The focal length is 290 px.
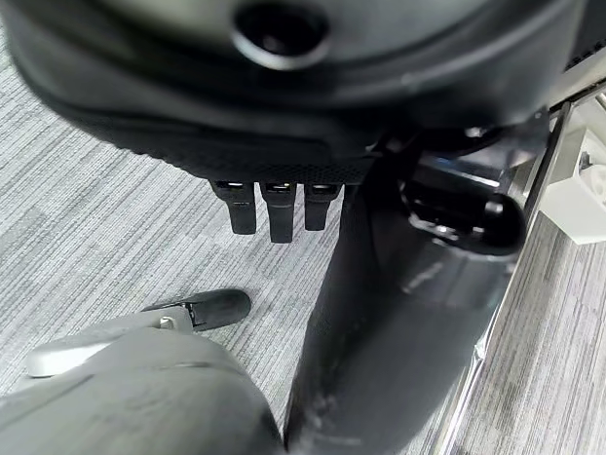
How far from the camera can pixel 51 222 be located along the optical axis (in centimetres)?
54.4

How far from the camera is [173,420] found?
0.100 meters

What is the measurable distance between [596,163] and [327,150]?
41.27 inches

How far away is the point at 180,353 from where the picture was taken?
0.158 meters

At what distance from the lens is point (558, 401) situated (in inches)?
29.46

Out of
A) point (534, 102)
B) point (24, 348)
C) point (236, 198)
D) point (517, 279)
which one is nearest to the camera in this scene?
point (534, 102)

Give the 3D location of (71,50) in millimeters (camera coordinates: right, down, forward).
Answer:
(-36, -28, 49)

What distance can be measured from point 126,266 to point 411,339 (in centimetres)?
61.1

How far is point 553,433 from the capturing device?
0.726m

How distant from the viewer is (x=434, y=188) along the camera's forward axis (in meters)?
0.058

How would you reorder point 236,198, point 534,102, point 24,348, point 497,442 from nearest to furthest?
point 534,102, point 236,198, point 24,348, point 497,442

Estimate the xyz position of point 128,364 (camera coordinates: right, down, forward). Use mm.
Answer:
(-81, 64, 139)

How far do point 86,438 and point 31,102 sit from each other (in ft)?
2.356

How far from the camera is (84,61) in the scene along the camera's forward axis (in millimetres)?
50

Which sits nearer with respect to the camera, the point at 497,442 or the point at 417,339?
the point at 417,339

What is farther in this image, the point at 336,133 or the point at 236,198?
the point at 236,198

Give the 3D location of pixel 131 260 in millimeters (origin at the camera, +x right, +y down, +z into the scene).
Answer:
(-320, 62, 563)

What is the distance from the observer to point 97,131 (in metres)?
0.063

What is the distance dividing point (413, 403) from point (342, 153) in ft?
0.197

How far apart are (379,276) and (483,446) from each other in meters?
0.887

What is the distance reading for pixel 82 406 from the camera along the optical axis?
0.327 ft

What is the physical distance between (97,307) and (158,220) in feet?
0.600

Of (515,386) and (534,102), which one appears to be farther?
(515,386)
